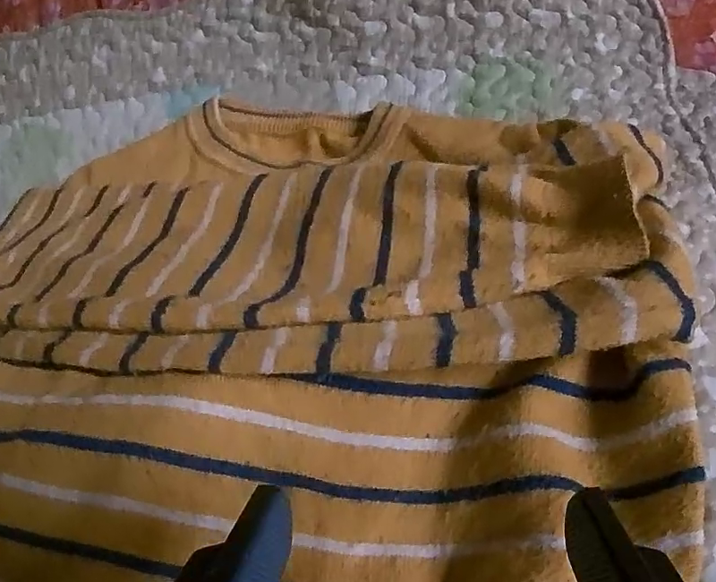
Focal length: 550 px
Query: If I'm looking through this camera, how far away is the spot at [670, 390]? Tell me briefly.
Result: 6.3 inches from the camera.
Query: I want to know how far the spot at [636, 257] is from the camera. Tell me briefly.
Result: Roughly 7.5 inches.
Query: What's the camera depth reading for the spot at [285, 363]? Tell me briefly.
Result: That's 7.5 inches.
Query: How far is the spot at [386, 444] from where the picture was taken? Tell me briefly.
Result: About 7.8 inches.
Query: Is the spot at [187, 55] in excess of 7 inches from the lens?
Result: Yes.
